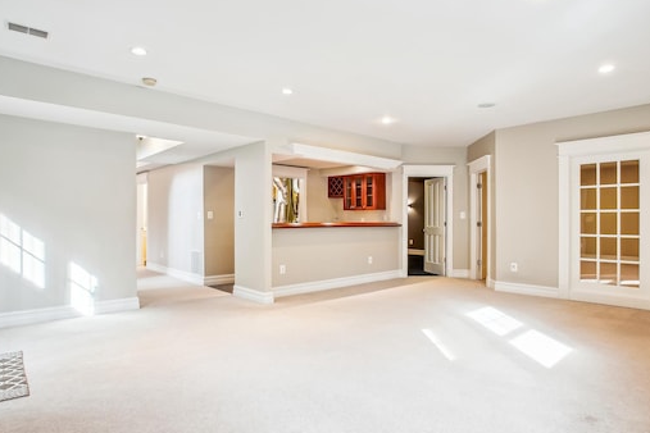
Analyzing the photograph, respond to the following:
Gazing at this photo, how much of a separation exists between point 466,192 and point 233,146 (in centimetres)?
424

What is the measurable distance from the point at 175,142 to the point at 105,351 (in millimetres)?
3000

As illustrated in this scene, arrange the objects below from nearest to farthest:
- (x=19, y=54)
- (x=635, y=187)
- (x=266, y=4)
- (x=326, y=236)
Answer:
(x=266, y=4)
(x=19, y=54)
(x=635, y=187)
(x=326, y=236)

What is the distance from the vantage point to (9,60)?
132 inches

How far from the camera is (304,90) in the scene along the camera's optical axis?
4.12 meters

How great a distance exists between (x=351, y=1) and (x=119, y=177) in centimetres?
352

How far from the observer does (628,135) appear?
466cm

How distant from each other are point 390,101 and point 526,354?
9.78 ft

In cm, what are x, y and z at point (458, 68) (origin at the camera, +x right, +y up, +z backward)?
(122, 135, -354)

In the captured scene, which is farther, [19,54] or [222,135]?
[222,135]

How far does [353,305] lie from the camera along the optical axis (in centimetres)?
484

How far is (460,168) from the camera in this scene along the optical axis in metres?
7.18

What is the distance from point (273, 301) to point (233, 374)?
2357 mm

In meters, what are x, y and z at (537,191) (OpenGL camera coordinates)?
(3.02, 0.35, -5.46)

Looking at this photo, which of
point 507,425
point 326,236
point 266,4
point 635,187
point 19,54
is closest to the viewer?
point 507,425

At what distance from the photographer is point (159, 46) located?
3.14 metres

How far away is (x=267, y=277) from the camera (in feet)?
16.5

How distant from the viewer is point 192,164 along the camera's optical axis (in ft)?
22.2

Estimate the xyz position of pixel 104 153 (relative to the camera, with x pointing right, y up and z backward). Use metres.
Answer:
(-2.56, 0.74, -4.57)

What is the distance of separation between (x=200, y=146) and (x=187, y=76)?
1.81 meters

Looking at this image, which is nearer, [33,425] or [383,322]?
[33,425]

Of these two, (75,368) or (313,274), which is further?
(313,274)

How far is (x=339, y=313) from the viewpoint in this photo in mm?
4447
